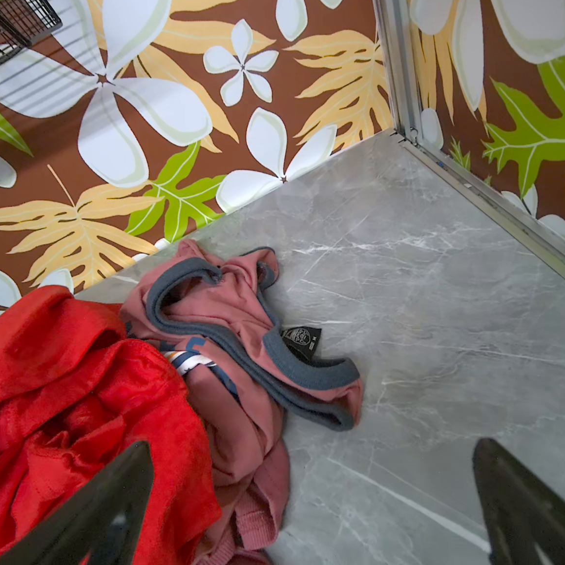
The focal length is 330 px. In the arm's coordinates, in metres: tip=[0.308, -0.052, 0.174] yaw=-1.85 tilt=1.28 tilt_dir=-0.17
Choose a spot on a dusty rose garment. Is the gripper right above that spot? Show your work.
Dusty rose garment: pixel (228, 309)
Where the gripper would land: (403, 548)
Offset right in the image ≈ -0.122 m
Offset up in the image ≈ 0.171 m
Image right, in the arm's axes = (cos(yaw), sin(yaw)) = (cos(-1.85), sin(-1.85)) = (-0.276, -0.961)
Image up, in the arm's axes = (-sin(yaw), cos(yaw)) = (0.961, -0.276)
Move = offset right × image right + offset up × image up = -0.122 × (-0.276, -0.961) + 0.171 × (0.961, -0.276) = (0.198, 0.070) m
Target = tip + move = (0.308, -0.052) + (0.198, 0.070) = (0.506, 0.018) m
Distance to move = √(0.198² + 0.070²) = 0.210 m
Lined up (within 0.02 m)? 0.210 ≥ 0.02, so no
